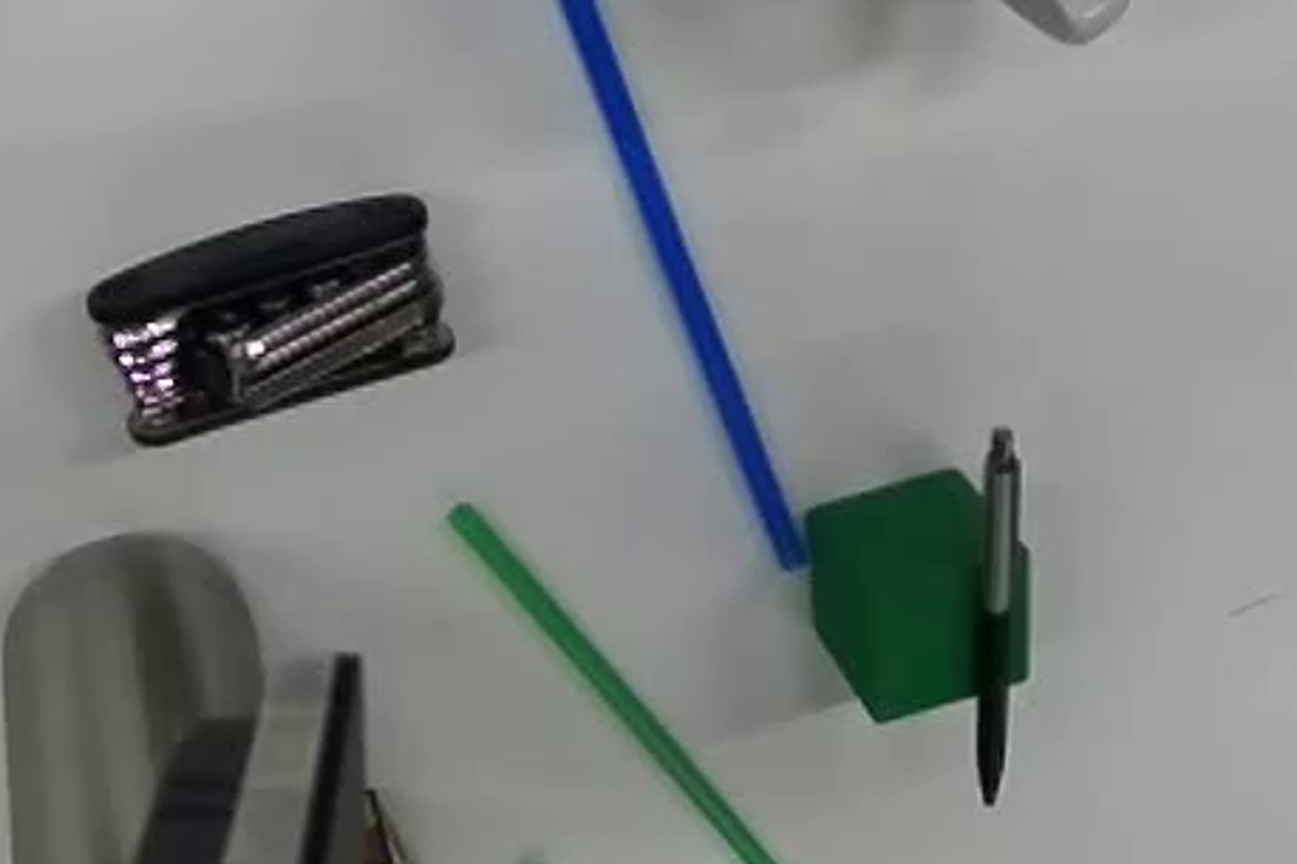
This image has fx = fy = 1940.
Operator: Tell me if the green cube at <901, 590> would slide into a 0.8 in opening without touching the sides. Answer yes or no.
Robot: No
